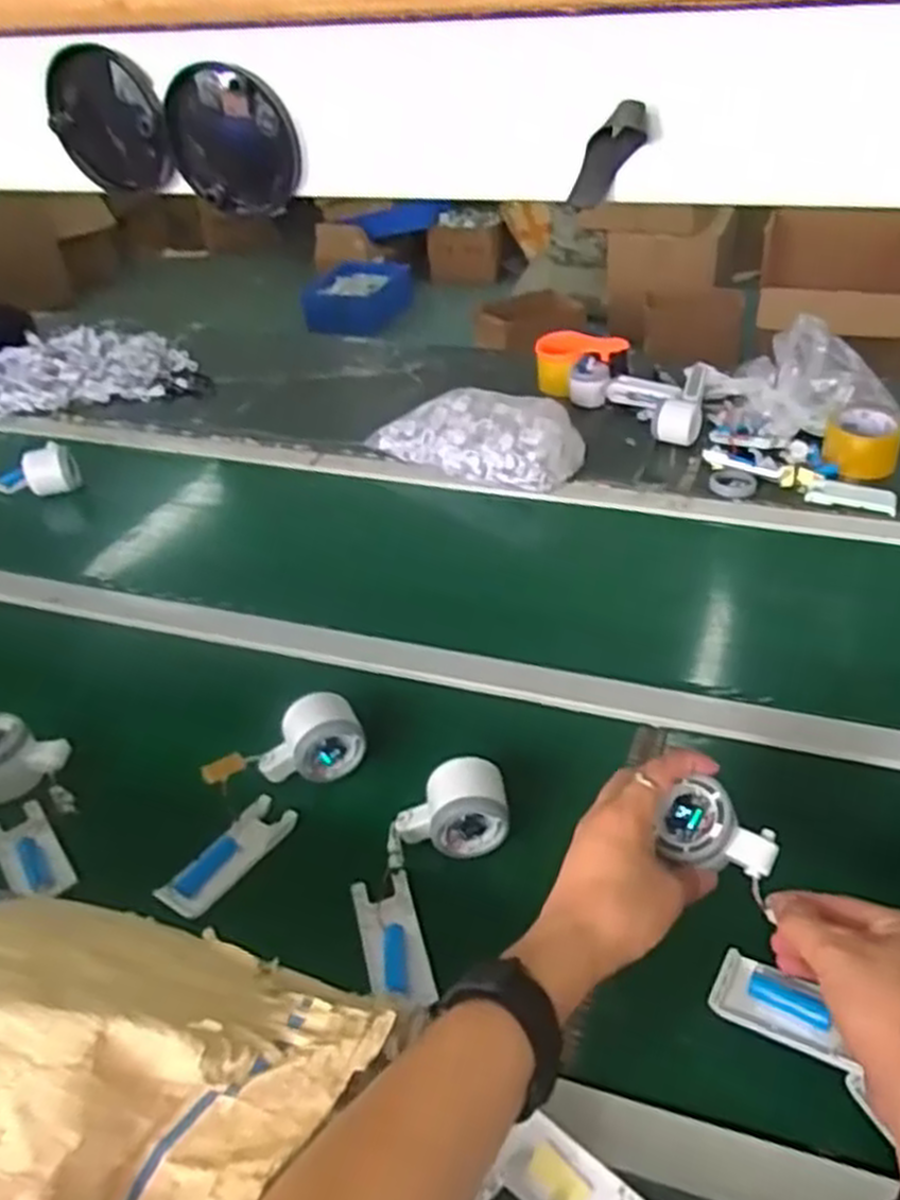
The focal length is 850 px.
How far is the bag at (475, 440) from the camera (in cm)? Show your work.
Edges: (370, 435), (582, 463)
Real span ≈ 28.7 cm
Span in the image = √((582 - 370)² + (463 - 435)²) = 214 px
Distance from the camera = focal length × real span / span in the image = 850 × 28.7 / 214 = 114.0 cm
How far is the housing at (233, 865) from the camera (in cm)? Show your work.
Edges: (174, 912), (289, 809)
Real span ≈ 11.7 cm
Span in the image = √((289 - 174)² + (912 - 809)²) = 154 px
Distance from the camera = focal length × real span / span in the image = 850 × 11.7 / 154 = 64.6 cm
